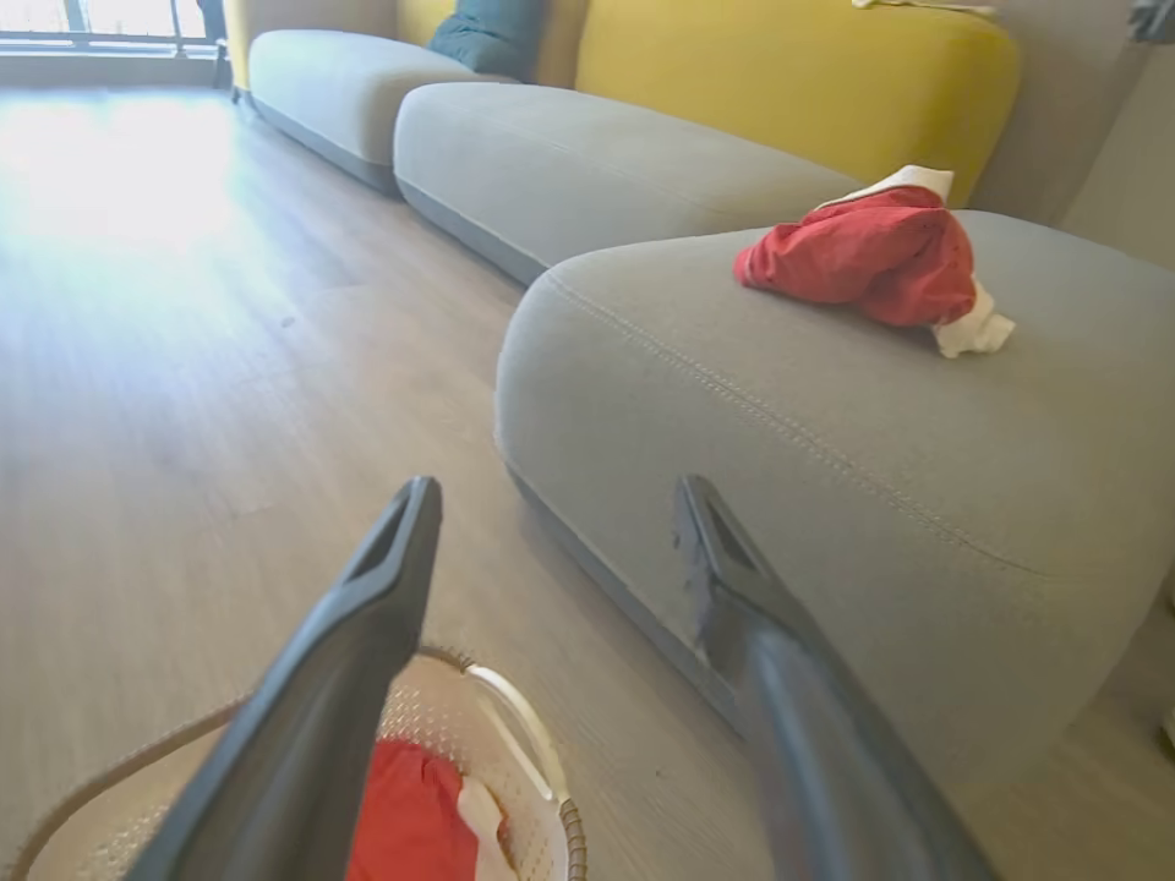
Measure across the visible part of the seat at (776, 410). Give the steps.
True span ≈ 56.4 cm
Edges: (520, 304), (1167, 572)
Apparent span = √((1167 - 520)² + (572 - 304)²) = 700 px
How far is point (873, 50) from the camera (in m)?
1.182
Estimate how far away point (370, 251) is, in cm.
145.2
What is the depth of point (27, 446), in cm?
77.8
